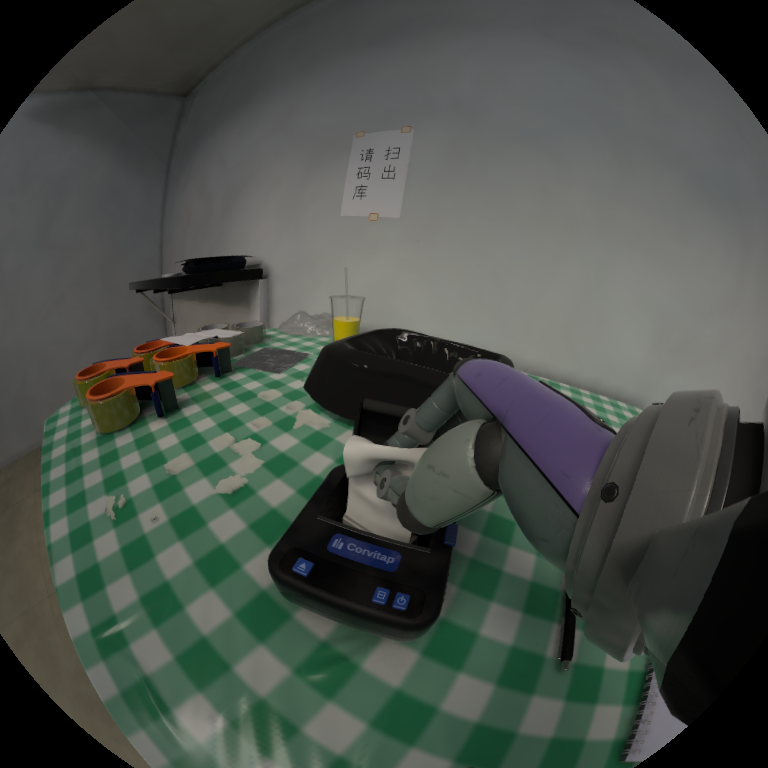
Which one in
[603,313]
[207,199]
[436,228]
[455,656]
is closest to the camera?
[455,656]

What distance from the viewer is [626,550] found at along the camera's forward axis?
0.026 meters

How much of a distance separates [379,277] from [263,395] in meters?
0.513

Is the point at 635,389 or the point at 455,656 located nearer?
the point at 455,656

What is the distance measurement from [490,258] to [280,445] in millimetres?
622

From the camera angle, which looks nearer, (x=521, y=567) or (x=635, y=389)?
(x=521, y=567)

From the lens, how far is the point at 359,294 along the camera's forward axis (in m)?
0.819

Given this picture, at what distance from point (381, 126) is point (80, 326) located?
2227 mm

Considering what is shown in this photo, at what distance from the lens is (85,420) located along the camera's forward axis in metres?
0.265

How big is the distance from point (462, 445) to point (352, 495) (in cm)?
13.7

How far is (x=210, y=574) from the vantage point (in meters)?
0.147

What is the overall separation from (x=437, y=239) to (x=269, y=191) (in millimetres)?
742

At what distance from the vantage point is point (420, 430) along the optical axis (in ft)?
0.479

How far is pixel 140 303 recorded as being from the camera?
1.484 m

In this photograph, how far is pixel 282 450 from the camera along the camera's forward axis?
304 mm

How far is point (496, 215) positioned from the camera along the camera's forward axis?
55.6 centimetres

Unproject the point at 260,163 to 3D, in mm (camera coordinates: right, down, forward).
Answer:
(-524, -936, 825)

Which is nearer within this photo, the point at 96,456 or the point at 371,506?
the point at 371,506

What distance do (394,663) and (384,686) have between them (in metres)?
0.018

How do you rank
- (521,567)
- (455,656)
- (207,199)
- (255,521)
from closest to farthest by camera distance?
1. (455,656)
2. (521,567)
3. (255,521)
4. (207,199)

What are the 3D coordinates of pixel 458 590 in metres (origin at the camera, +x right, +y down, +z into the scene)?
(0.057, 0.157, 0.163)

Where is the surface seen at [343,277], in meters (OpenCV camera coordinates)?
(-0.129, -0.338, 0.826)

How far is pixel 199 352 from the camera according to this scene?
432 mm
